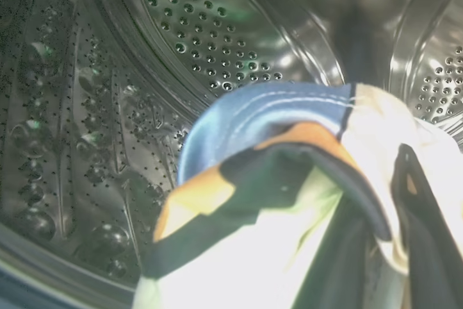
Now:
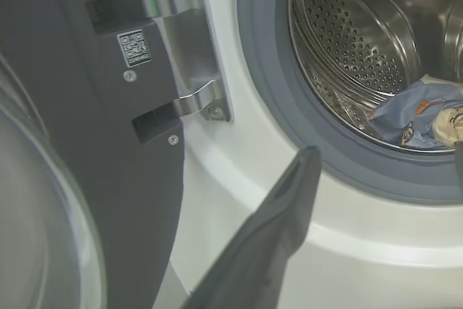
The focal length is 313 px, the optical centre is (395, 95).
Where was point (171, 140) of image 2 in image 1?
out of view
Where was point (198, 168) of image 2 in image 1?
out of view
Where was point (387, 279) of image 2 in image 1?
out of view
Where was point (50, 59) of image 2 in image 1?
out of view
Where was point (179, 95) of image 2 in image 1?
out of view
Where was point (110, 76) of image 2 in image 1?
out of view
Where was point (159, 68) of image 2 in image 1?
out of view
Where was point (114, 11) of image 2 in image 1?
out of view
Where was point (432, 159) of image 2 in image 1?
out of view
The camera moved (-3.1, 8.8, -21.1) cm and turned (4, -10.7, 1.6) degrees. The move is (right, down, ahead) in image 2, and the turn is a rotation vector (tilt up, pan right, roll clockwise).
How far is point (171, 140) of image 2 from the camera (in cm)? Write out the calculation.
Match in image 1: out of view, so can't triangulate
Depth ≈ 21.7 cm
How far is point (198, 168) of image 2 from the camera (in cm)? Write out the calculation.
Match in image 1: out of view, so can't triangulate
Depth ≈ 27.6 cm
